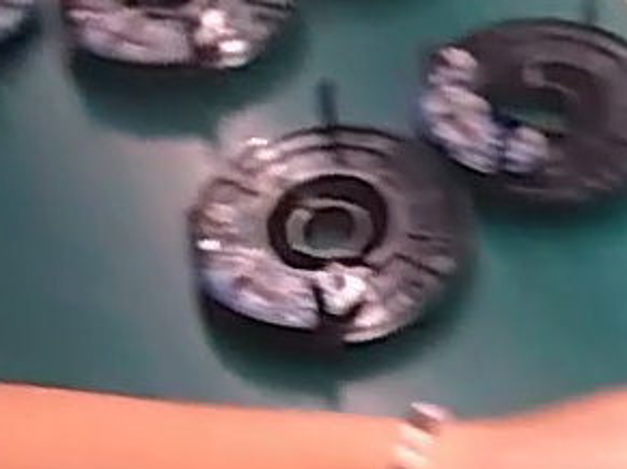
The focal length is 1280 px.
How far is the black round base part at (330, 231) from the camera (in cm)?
47.1
